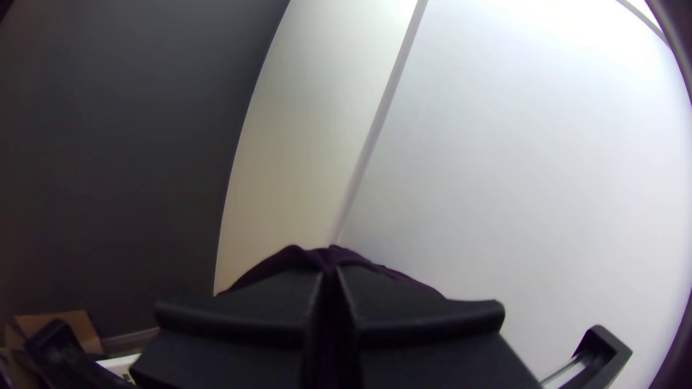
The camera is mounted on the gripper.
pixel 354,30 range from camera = 58.8 centimeters.
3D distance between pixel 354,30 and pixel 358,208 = 50.7 centimeters.
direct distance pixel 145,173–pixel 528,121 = 114.0 centimeters.
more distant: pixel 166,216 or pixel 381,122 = Pixel 166,216.
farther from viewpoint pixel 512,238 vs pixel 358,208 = Pixel 358,208.
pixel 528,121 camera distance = 37.3 centimeters.
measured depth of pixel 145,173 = 72.6 centimeters.
